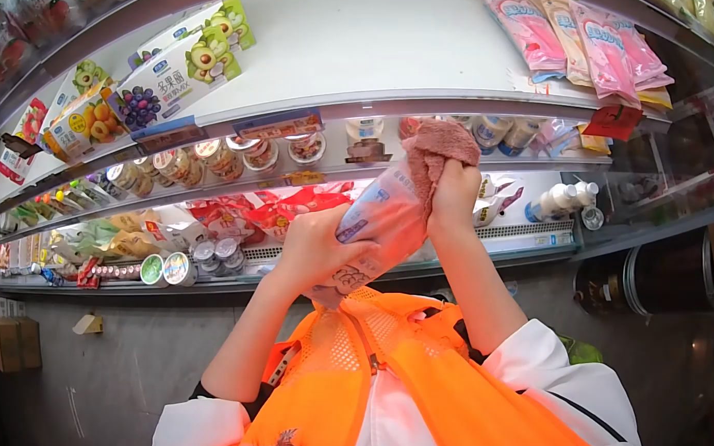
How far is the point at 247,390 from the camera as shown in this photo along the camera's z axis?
1.023 feet

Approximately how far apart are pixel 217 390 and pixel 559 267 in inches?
60.12

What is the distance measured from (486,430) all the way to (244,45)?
702 millimetres

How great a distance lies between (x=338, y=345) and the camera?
14.33 inches

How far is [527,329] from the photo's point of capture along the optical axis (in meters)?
0.314

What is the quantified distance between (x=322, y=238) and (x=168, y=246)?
0.872 meters

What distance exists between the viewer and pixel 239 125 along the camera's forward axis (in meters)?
0.510

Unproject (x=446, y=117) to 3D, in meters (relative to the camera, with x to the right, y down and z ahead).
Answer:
(0.187, -0.228, 0.634)

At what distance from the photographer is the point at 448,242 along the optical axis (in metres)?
0.333

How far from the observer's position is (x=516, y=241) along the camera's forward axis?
1.015m

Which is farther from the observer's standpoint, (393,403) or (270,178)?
(270,178)

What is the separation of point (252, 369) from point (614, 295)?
4.634ft

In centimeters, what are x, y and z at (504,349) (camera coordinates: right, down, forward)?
(16.1, 14.0, 30.2)

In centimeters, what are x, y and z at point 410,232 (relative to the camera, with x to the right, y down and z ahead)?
(6.2, 1.1, 36.3)

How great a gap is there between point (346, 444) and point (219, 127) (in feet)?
1.731

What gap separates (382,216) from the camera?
340mm

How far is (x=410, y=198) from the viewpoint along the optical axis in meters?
0.331

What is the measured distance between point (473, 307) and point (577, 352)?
1029mm

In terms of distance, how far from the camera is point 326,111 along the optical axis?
1.824 ft
